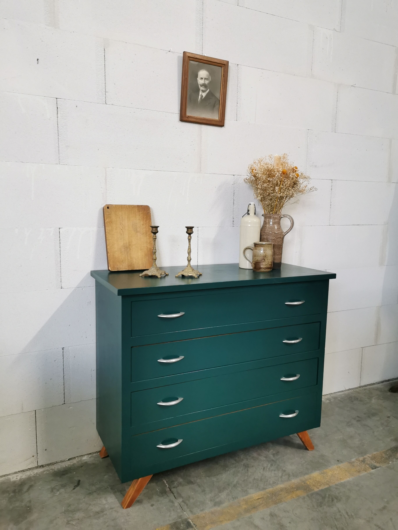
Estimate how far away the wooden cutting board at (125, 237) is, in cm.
175.2
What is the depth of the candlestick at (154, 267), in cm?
163.4
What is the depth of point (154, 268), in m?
1.591
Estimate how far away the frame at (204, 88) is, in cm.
183.5
